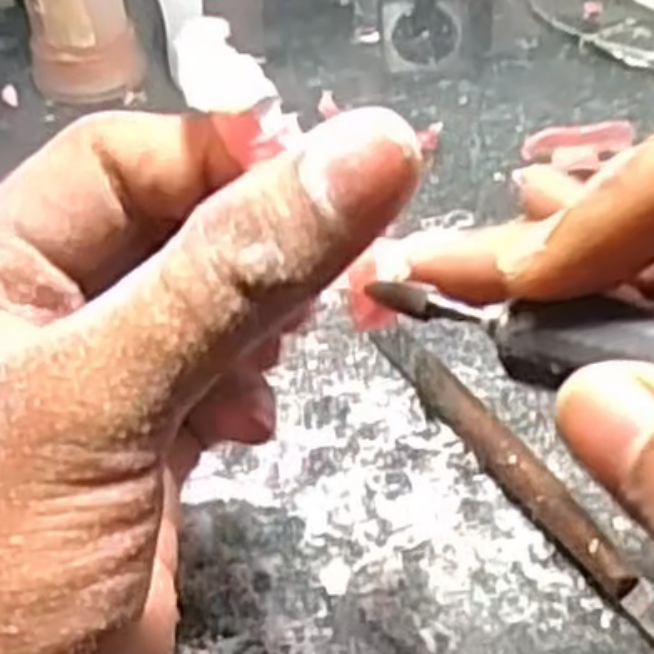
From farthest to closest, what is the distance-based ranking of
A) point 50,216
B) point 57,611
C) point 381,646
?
point 381,646, point 50,216, point 57,611

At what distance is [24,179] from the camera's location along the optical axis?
0.694 ft

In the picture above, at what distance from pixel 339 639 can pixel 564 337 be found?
0.426ft

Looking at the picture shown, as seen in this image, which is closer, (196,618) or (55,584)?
(55,584)

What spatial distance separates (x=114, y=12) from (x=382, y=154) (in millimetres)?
306

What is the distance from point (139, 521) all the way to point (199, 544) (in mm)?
121

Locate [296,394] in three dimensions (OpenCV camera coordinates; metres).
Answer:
(-0.009, 0.019, 0.330)

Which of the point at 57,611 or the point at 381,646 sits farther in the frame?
the point at 381,646

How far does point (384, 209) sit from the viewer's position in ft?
0.576

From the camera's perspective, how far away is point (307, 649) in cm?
26.6

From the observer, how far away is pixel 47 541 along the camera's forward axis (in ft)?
0.537

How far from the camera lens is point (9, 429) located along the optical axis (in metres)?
0.166

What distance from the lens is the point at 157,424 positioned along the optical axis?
173 mm

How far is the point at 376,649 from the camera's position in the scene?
26.5 cm

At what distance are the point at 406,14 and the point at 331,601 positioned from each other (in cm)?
29.5

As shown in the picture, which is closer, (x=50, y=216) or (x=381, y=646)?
(x=50, y=216)

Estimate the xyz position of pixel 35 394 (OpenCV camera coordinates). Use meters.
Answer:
(-0.042, 0.010, 0.166)

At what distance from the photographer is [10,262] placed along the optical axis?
0.204 m

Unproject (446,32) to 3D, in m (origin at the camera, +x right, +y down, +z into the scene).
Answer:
(0.049, -0.120, 0.480)

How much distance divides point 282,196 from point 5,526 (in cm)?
6.3

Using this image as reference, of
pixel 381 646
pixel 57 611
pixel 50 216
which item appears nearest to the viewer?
pixel 57 611

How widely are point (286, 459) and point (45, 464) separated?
0.496 ft

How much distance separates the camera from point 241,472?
1.019ft
